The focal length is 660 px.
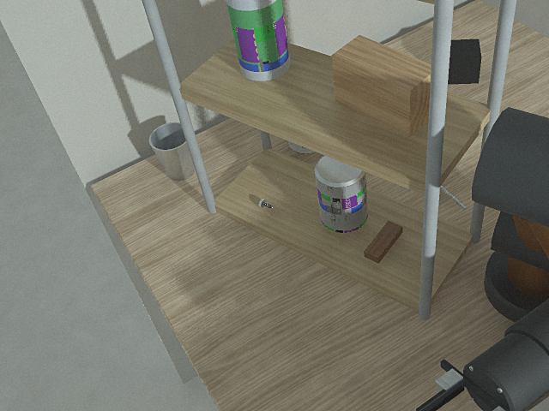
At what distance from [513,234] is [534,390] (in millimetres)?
231

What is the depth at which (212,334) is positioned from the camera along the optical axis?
93.0 centimetres

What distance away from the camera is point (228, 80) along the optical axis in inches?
35.35

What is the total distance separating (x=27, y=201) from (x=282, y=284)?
5.326ft

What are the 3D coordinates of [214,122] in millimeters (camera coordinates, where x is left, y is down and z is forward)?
(115, -161, 1261)

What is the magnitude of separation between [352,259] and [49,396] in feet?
3.896

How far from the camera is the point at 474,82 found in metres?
1.218

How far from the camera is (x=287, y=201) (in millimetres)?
1060

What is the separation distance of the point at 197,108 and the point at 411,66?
556mm

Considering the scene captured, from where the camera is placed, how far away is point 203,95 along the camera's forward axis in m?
0.883

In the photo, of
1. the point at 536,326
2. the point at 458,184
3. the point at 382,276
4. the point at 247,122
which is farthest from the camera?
the point at 458,184

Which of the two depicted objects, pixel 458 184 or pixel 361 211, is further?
pixel 458 184

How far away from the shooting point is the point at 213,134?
4.014ft

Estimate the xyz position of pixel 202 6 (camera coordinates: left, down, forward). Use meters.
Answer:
(0.120, -0.333, 1.095)

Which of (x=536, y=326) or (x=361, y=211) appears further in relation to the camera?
(x=361, y=211)

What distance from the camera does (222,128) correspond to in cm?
123.1

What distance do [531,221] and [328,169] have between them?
14.35 inches

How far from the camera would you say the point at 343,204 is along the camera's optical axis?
37.26 inches

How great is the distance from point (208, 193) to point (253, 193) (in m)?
0.078

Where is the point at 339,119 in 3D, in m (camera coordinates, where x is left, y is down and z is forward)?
(-0.080, -0.107, 0.814)

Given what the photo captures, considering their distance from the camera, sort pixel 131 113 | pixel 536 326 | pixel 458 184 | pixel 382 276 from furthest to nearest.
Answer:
pixel 131 113 → pixel 458 184 → pixel 382 276 → pixel 536 326

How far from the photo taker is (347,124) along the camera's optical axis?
0.805 m

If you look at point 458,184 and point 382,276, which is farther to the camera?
point 458,184
